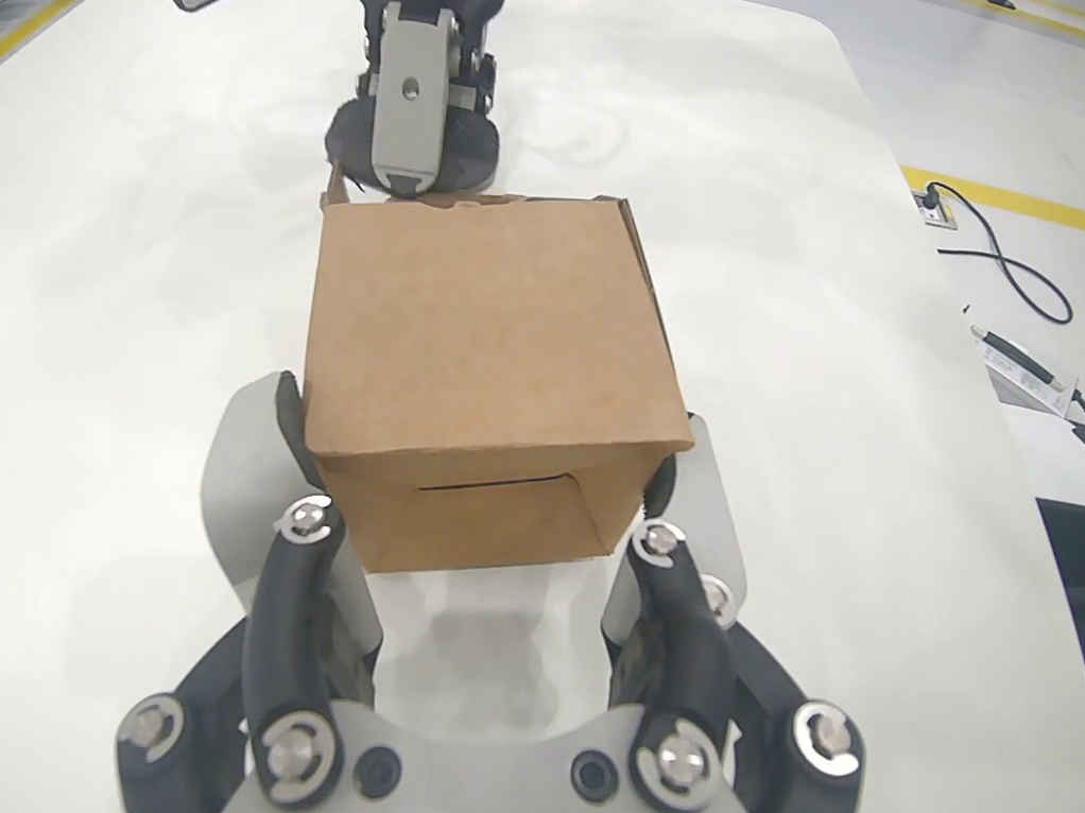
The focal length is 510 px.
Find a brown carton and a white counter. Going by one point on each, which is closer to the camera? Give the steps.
Brown carton: pixel (486, 325), depth ≈ 11.4 cm
White counter: pixel (50, 356), depth ≈ 19.9 cm
Comparison: 11.4 < 19.9
Answer: brown carton
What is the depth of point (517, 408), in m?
0.103
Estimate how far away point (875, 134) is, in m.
0.336
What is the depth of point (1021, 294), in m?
1.102
